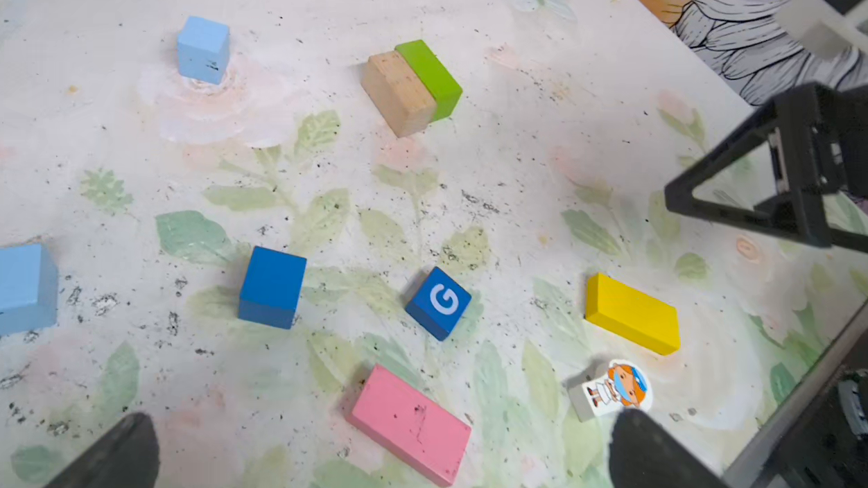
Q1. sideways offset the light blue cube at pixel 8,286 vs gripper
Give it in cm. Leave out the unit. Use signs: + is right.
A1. -17

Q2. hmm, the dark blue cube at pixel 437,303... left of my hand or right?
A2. right

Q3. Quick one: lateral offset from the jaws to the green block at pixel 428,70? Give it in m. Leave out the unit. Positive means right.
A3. +0.04

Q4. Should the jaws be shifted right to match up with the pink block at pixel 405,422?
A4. Yes

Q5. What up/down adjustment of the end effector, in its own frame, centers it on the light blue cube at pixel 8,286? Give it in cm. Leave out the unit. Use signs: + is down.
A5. +5

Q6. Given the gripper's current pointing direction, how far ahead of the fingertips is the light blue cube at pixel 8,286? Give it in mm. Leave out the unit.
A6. 112

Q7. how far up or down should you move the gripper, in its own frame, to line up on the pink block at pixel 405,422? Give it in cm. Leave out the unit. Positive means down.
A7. +13

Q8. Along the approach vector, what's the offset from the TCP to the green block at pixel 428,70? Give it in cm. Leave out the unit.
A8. 31

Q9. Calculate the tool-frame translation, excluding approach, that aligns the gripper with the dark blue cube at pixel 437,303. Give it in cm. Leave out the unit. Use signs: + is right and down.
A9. [+3, +11]

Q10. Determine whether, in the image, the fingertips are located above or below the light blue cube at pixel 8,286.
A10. Below

